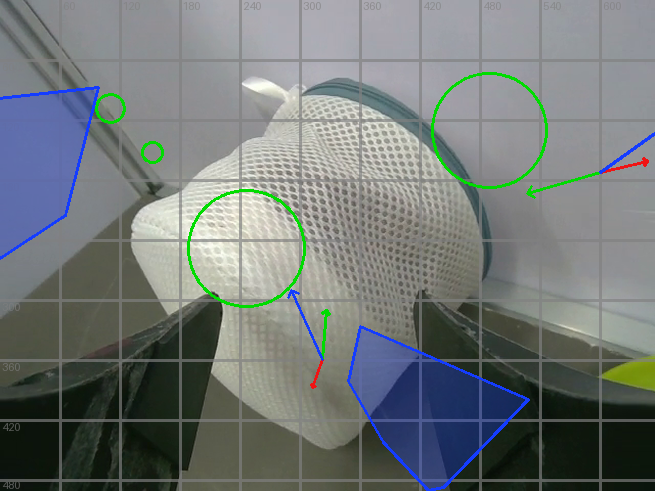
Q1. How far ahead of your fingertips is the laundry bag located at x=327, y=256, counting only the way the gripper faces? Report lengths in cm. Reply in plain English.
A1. Roughly 2.3 centimeters ahead of the tips.

